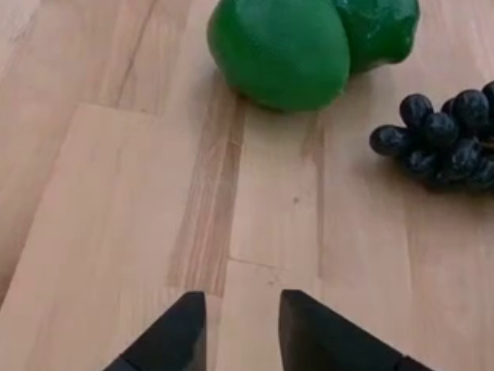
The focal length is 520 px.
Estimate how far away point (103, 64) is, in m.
0.303
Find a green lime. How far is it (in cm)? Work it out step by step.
Location: (275, 34)
Edge pixels: (216, 10), (347, 75)
Size in pixels = √((347 - 216)² + (75 - 10)²) = 146 px
Actual size ≈ 7.9 cm
Distance from the camera = focal length × actual size / size in pixels = 520 × 7.9 / 146 = 28.1 cm
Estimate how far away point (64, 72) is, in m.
0.295
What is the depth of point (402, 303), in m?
0.248
